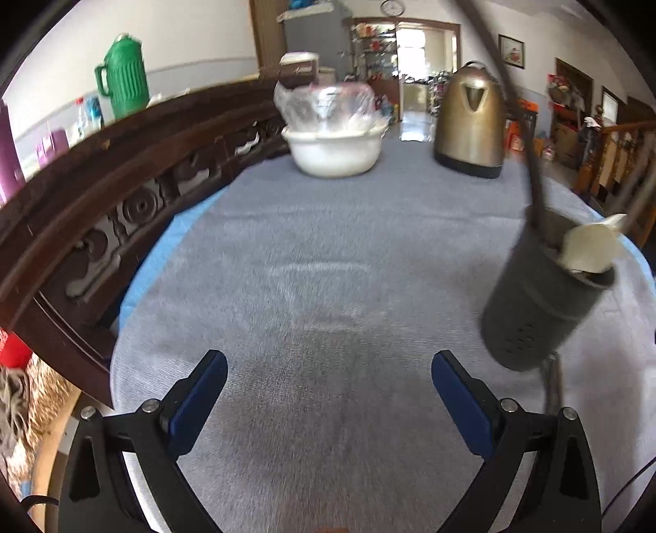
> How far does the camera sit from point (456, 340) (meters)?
0.178 meters
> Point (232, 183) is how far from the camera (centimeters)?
42.8 centimeters
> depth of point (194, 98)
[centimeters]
31.4 centimeters
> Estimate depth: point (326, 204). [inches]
13.4 inches
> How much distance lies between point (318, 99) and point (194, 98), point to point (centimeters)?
23.0 centimeters
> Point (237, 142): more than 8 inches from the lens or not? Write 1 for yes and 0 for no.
1
